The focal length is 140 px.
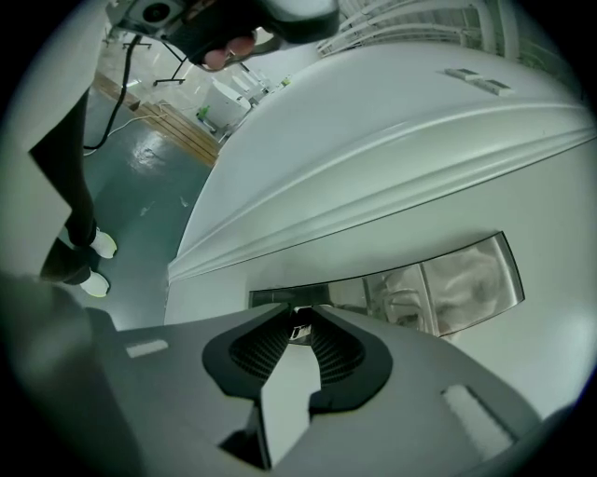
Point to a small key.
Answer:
(298, 331)

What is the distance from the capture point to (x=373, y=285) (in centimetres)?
11.6

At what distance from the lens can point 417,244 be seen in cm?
11.3

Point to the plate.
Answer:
[448,284]

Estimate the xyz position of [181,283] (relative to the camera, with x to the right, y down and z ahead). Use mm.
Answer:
(-505, 205, 480)

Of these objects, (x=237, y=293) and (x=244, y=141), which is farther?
(x=244, y=141)

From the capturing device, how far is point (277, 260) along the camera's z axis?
210mm

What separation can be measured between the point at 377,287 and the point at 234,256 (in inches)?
10.42

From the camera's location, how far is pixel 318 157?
0.248 metres

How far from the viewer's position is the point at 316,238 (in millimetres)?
185

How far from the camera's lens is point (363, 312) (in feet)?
0.357

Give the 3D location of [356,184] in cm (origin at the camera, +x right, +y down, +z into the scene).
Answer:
(7.2, -6.5, 16.6)

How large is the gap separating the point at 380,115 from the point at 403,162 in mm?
163

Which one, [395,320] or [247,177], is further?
[247,177]

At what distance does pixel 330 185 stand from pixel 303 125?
312 millimetres

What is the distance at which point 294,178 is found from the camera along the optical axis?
8.60 inches

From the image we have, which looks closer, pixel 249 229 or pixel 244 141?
pixel 249 229

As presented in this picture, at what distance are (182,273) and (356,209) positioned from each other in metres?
0.659

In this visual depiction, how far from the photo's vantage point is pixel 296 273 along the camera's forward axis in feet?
0.594
